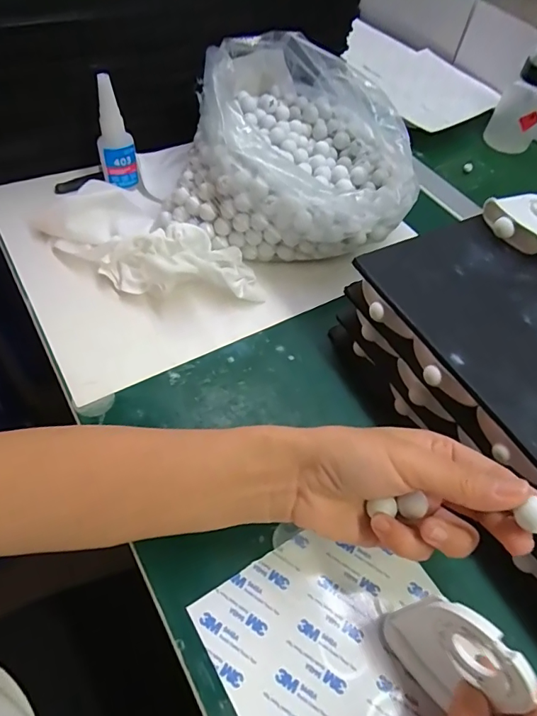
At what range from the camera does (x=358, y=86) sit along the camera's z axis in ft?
1.43

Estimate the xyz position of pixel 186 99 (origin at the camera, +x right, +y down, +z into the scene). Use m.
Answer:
(-0.088, -0.277, 0.485)

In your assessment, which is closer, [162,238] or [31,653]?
[162,238]

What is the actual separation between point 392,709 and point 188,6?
0.59m

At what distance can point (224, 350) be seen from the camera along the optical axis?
377 millimetres

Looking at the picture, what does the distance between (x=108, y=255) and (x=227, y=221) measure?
0.11 meters

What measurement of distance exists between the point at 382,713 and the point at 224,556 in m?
0.12

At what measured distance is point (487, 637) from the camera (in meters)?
0.20

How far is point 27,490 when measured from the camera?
255mm

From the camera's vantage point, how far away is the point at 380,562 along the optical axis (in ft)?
0.95

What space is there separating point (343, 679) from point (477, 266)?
28.7 centimetres

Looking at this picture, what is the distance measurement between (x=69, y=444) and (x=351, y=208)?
0.28 m

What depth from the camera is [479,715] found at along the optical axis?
21.2cm

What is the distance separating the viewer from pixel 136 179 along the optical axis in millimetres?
478

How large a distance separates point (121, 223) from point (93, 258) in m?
0.05

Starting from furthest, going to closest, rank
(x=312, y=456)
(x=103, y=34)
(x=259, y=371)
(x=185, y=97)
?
(x=185, y=97) > (x=103, y=34) > (x=259, y=371) > (x=312, y=456)

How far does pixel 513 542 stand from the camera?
21.6 cm

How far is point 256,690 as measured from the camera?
24.5 cm

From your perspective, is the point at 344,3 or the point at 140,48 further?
the point at 344,3

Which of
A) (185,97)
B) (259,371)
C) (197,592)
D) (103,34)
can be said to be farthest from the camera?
(185,97)

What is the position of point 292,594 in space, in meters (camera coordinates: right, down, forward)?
(0.015, 0.143, 0.274)

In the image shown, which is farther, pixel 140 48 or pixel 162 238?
pixel 140 48

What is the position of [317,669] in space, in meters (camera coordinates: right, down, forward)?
(0.027, 0.174, 0.253)
